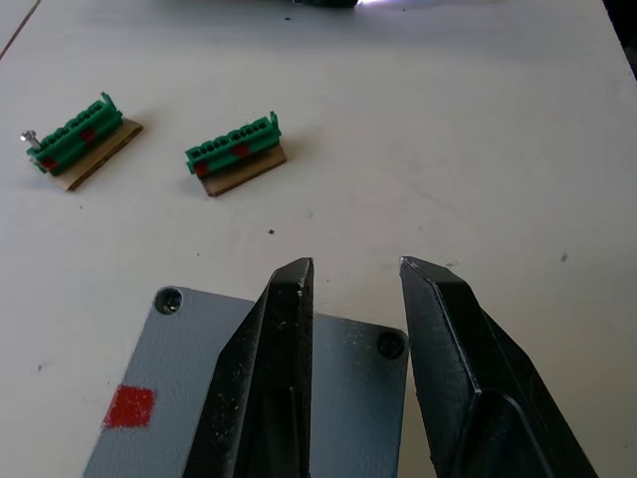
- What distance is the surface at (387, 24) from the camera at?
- 0.259 m
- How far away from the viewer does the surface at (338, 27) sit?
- 0.257 m
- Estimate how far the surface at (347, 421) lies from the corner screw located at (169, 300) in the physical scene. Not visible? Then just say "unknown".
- 0.059 m
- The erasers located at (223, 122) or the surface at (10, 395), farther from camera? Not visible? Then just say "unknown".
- unknown
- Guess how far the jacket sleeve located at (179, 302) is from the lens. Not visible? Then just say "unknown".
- unknown
